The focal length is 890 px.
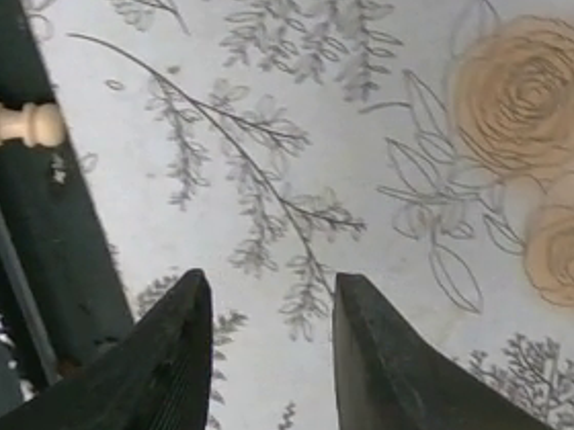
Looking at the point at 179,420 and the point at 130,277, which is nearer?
the point at 179,420

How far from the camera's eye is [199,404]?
12.1cm

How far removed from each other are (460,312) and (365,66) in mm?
67

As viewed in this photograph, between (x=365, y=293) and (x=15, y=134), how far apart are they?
0.135 metres

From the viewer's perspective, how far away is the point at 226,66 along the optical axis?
219 mm

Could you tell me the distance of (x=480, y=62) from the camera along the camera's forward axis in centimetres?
21.3

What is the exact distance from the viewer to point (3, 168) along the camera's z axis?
0.775 ft

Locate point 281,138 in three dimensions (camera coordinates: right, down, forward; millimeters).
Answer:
(-1, -19, 223)

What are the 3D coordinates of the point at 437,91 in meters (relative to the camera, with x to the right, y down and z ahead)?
(0.037, -0.030, 0.216)

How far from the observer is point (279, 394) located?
240 mm

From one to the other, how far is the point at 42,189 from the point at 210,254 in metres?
0.049

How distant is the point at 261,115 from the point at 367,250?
0.144 ft

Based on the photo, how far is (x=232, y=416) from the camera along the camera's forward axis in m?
0.242

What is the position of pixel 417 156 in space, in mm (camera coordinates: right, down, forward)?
(32, -15, 220)

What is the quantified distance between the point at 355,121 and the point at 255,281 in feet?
0.162

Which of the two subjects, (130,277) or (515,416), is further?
(130,277)

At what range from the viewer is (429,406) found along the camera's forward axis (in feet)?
0.289

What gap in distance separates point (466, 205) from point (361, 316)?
0.111 meters

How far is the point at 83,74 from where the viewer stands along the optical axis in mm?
223

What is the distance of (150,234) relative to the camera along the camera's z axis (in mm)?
232
